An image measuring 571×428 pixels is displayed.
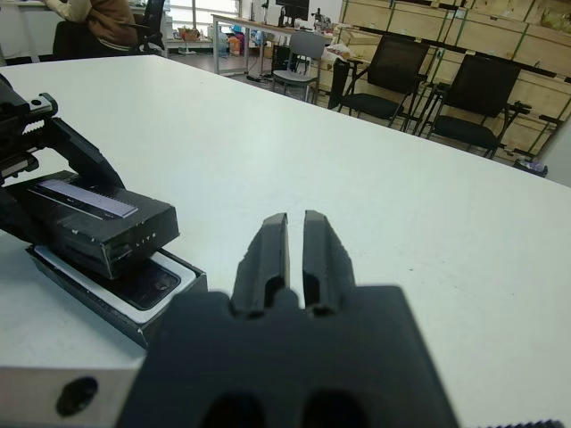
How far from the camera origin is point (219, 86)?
0.689 metres

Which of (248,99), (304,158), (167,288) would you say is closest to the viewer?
(167,288)

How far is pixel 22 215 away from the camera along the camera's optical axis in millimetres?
150

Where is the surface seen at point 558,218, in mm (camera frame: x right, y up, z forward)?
(380, 15, 373)

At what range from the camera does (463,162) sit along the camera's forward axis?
0.500 metres

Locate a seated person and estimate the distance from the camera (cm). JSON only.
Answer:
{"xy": [103, 21], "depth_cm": 152.2}

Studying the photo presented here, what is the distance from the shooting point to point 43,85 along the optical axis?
49.1cm

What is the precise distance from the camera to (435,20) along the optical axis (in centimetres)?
199.8

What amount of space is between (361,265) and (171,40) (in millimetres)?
4205

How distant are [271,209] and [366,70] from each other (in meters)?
2.322

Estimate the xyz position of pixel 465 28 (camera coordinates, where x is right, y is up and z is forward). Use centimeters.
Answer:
(122.2, 143.3, 185.4)

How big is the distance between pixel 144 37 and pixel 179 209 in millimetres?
2256

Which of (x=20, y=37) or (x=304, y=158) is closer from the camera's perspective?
(x=304, y=158)

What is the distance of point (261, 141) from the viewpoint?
0.431m

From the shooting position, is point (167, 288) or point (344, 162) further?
point (344, 162)

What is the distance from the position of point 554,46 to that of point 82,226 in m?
2.608

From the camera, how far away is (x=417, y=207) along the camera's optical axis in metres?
0.332

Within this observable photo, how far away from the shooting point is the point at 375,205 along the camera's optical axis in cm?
31.9
